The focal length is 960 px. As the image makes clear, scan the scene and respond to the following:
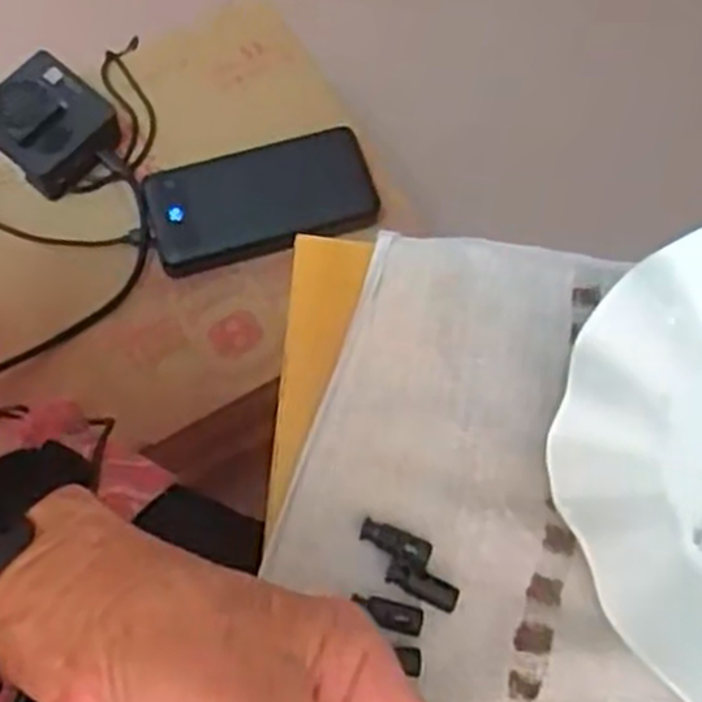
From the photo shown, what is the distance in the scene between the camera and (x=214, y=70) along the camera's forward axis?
69.1cm

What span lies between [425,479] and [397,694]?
3.31 inches

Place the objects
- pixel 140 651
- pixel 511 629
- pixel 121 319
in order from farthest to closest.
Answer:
pixel 121 319, pixel 511 629, pixel 140 651

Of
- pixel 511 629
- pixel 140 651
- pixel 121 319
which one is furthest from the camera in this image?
pixel 121 319

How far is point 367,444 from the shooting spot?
1.161ft

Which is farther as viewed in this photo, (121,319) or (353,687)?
(121,319)

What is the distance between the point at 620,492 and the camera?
1.158ft

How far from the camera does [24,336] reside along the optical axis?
0.64 metres

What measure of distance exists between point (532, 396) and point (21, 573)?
191 millimetres

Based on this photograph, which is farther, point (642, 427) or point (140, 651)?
point (642, 427)

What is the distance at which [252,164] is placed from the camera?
2.156 feet

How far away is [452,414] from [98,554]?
0.14 meters

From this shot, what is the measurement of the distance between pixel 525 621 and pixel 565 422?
2.66 inches

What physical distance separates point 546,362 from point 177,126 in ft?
1.30

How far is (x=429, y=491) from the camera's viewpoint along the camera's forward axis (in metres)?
0.35

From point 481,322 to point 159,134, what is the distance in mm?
383

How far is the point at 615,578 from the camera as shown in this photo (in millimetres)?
340

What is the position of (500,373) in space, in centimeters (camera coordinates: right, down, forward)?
(5.5, 0.7, 37.1)

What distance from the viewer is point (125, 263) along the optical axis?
64.2 cm

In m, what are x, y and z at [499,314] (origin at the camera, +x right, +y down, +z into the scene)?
(0.056, -0.015, 0.375)

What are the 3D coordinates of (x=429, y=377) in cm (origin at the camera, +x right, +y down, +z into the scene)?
(2.8, 0.8, 36.8)

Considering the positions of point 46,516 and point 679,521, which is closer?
point 46,516

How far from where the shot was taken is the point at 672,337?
37.0cm
